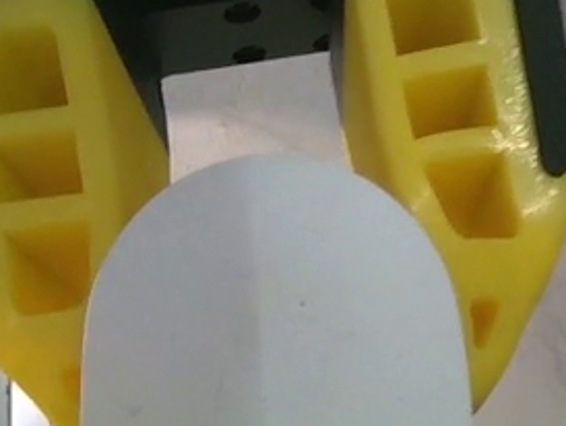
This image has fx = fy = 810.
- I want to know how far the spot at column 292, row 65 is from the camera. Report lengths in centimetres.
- That's 46.4 centimetres.
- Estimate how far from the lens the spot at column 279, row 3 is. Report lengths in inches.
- Roughly 5.5 inches from the viewpoint.
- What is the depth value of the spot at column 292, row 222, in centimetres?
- That's 8.3 centimetres.
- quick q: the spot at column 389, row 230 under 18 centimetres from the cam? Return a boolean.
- true
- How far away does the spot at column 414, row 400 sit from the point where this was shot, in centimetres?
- It's about 7.9 centimetres away.
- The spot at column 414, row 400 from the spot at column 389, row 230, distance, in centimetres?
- My estimate is 1.7 centimetres.
